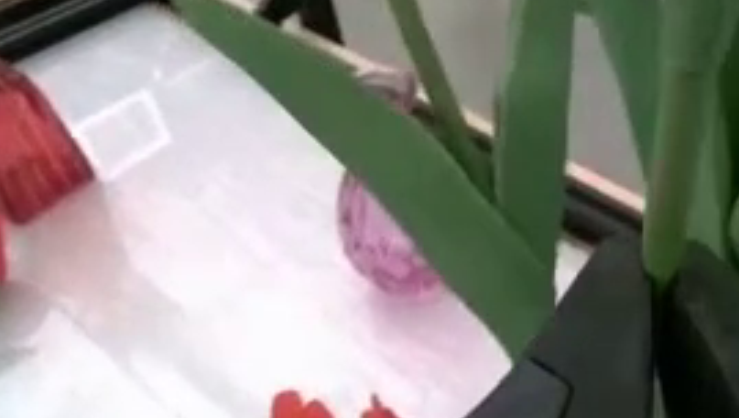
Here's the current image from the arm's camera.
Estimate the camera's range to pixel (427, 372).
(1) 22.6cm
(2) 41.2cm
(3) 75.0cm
2

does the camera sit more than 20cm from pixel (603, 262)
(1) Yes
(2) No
2

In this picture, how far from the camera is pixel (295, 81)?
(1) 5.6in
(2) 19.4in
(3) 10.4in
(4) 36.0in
1

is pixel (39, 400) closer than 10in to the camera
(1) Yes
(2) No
2

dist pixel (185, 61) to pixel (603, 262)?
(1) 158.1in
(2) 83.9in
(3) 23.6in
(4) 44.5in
3

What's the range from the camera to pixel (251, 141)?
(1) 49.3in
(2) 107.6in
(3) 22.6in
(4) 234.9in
3

